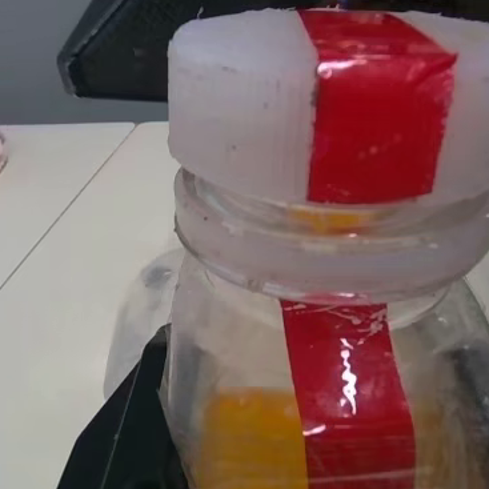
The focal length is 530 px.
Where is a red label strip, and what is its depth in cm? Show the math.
Pixel: (349, 393)
Opposite edges: (305, 453), (415, 440)
Apparent size = √((415 - 305)² + (453 - 440)²) = 111 px
Real size ≈ 1.2 cm
Distance from the camera = focal length × real size / apparent size = 530 × 1.2 / 111 = 5.7 cm
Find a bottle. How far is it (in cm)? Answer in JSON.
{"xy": [364, 479], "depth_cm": 5.7}
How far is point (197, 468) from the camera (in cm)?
6.1
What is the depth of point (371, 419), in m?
0.056
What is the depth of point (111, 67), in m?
0.074
